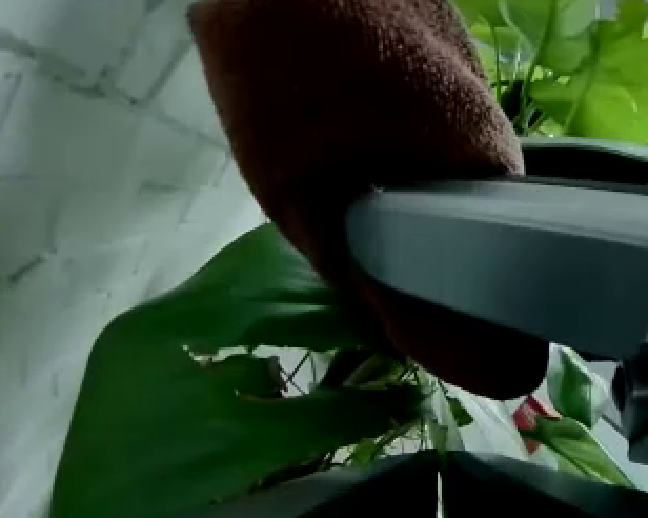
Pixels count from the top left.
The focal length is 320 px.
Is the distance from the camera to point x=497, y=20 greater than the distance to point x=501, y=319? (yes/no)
Yes
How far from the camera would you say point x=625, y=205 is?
49 mm
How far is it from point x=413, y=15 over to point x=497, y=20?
341 mm
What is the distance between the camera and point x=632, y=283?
43 mm
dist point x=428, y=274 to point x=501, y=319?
21 mm
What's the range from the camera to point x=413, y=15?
67 mm
